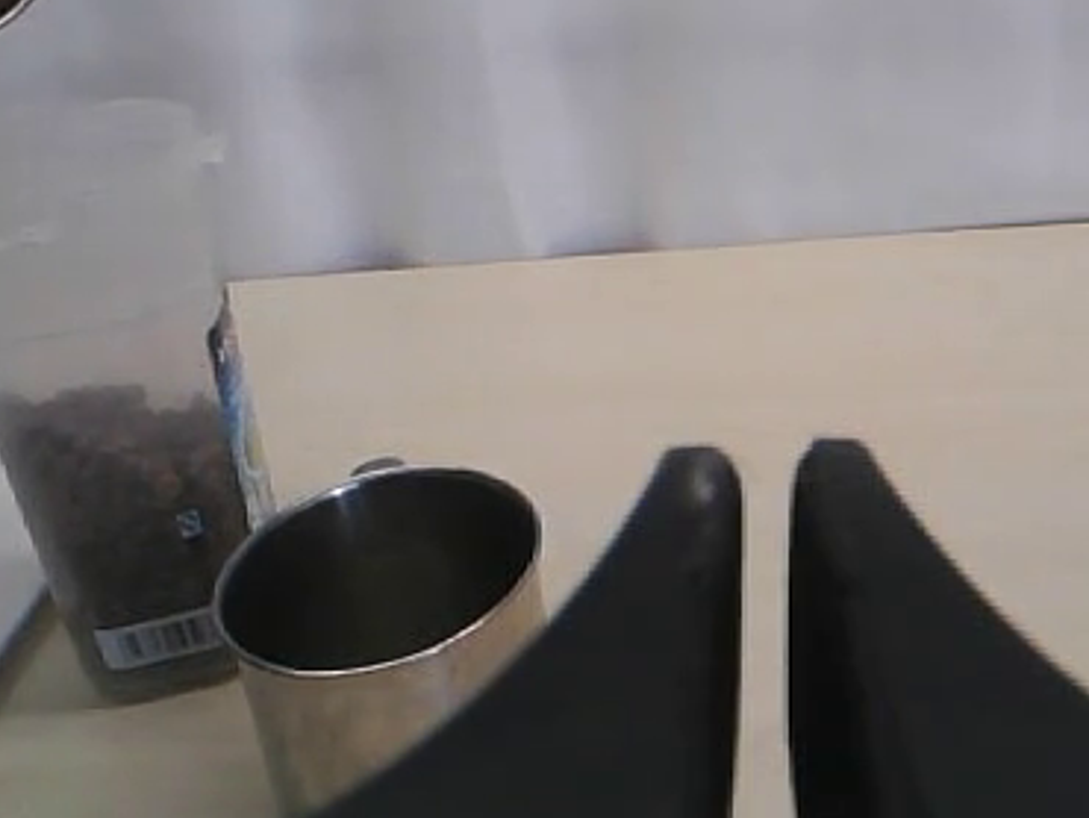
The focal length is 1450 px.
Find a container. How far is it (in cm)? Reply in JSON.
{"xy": [54, 219], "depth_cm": 39.0}
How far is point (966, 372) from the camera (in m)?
0.602
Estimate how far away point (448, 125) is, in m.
0.703
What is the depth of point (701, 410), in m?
0.590
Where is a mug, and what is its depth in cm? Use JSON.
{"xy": [375, 607], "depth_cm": 42.2}
